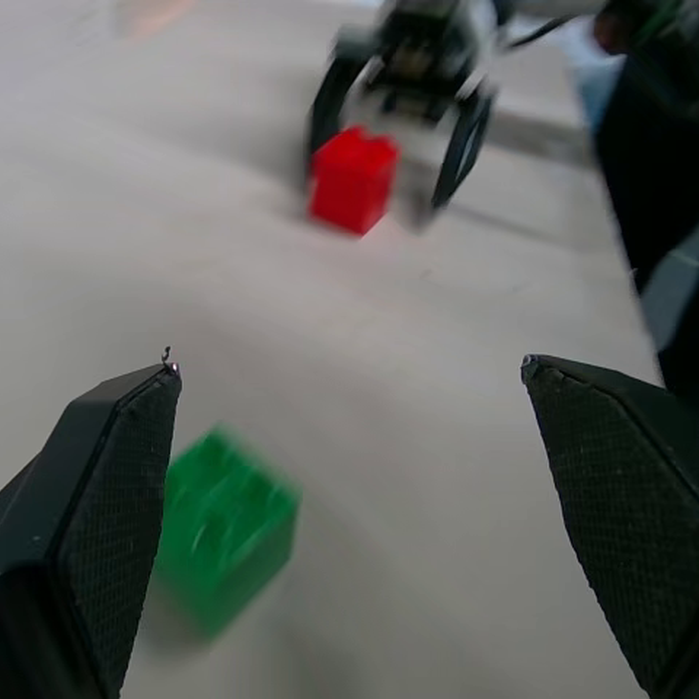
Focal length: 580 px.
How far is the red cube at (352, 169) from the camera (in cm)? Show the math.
True size ≈ 4.9 cm
Edge pixels: (339, 225), (363, 129)
Apparent size = √((363 - 339)² + (225 - 129)²) = 99 px
Depth = focal length × true size / apparent size = 580 × 4.9 / 99 = 28.7 cm
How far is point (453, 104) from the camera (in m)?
0.319
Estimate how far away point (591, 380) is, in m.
0.082
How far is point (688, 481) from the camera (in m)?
0.062
